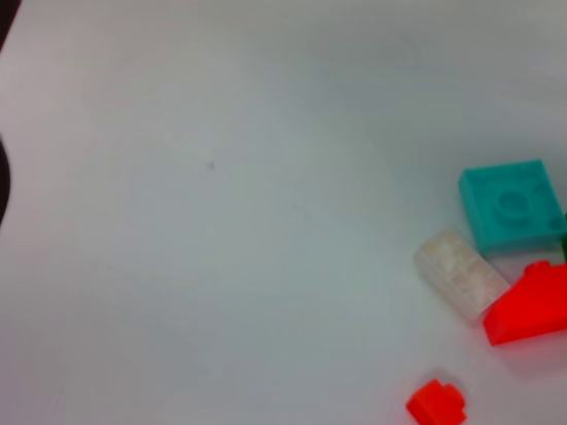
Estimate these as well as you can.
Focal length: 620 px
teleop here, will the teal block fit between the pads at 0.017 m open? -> no
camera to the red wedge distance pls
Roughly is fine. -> 0.21 m
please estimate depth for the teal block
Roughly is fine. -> 0.23 m
